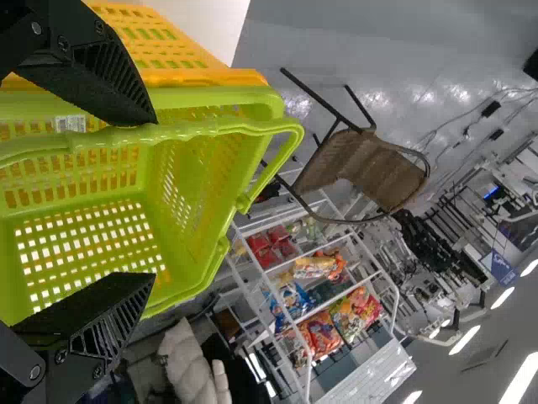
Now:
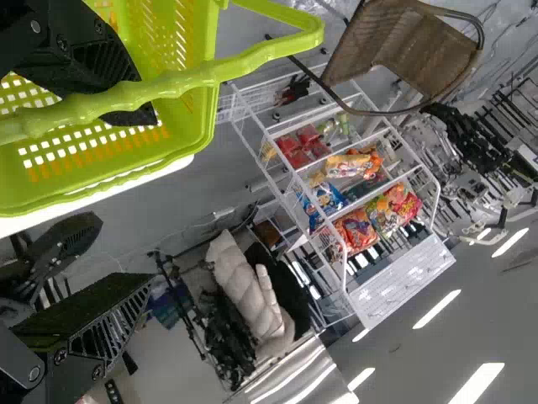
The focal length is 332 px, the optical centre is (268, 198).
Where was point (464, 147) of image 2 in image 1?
[417, 248]
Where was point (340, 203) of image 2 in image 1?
[306, 304]
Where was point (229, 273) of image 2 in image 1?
[183, 369]
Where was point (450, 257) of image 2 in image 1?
[411, 364]
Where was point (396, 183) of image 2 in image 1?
[358, 286]
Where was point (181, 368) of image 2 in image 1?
out of view
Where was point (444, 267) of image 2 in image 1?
[405, 375]
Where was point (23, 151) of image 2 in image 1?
[36, 295]
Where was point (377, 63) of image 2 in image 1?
[342, 177]
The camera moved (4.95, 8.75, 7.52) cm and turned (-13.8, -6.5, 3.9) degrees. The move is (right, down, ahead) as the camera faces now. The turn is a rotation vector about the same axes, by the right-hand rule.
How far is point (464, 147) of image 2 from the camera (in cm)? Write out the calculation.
Match in image 1: (417, 248)
Lens distortion: small
Without the rotation = (417, 248) rotated by (13.8, 6.5, -3.9) degrees = (465, 156)
Parallax in y = 156 − 147 = 9 px, too small to triangulate
Estimated depth ≈ 374.9 cm
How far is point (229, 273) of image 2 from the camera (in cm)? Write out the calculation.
Match in image 1: (183, 369)
Lens distortion: small
Without the rotation = (183, 369) rotated by (13.8, 6.5, -3.9) degrees = (236, 279)
Parallax in x = 236 − 229 = 7 px, too small to triangulate
Estimated depth ≈ 333.6 cm
